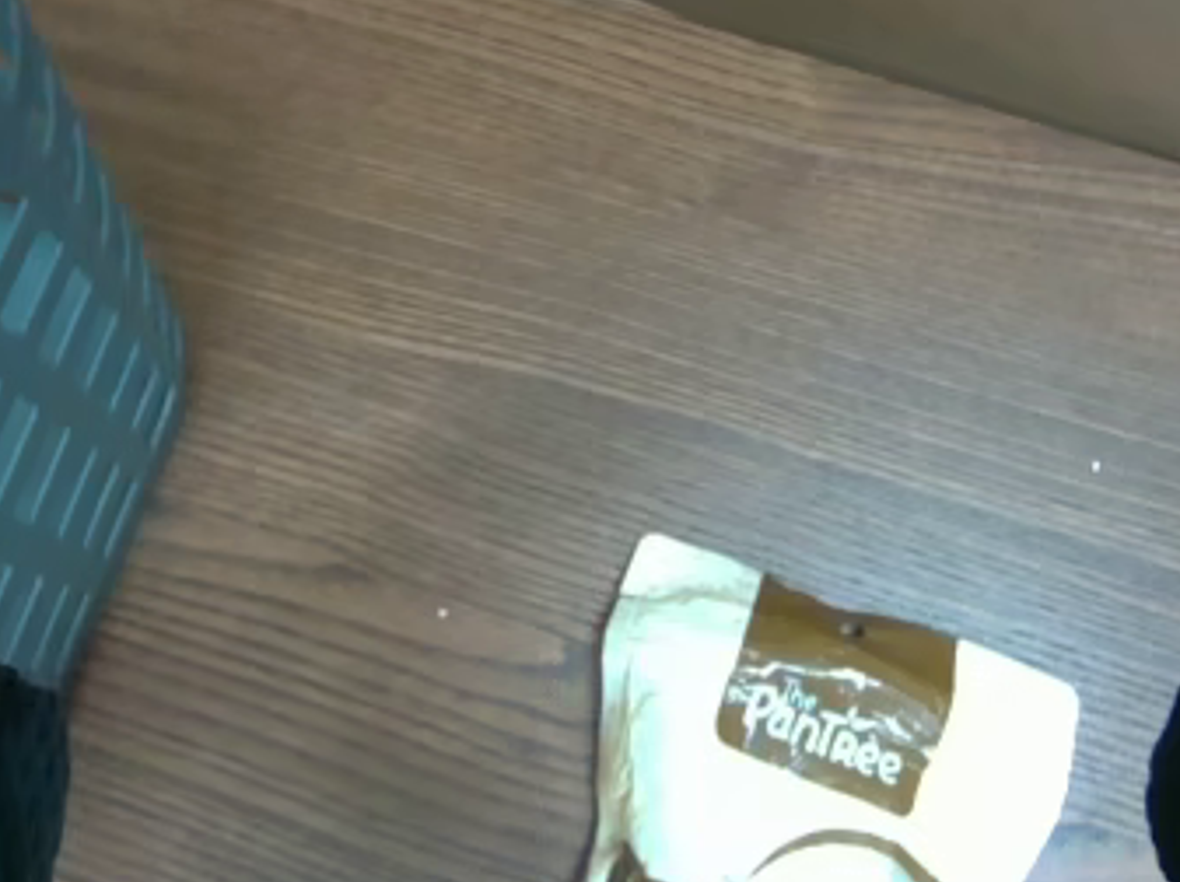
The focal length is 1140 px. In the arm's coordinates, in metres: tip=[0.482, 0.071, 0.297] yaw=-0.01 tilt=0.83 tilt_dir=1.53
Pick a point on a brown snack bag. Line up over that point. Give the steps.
Brown snack bag: at (838, 750)
Going straight down, the gripper lands at: (560, 770)
Gap right in the picture ≈ 0.086 m
Gap up in the picture ≈ 0.007 m
Picture right, in the arm's axes = (cos(yaw), sin(yaw)) = (cos(-0.01), sin(-0.01)) = (1.000, -0.010)
Picture up, in the arm's axes = (-sin(yaw), cos(yaw)) = (0.010, 1.000)
Move = gap right * picture right + gap up * picture up = 0.086 * (1.000, -0.010) + 0.007 * (0.010, 1.000) = (0.086, 0.006) m
Target = tip + move = (0.482, 0.071) + (0.086, 0.006) = (0.568, 0.077) m
Distance to move = sqrt(0.086^2 + 0.006^2) = 0.086 m
Lined up to begin with (within 0.02 m)? 0.086 >= 0.02, so no
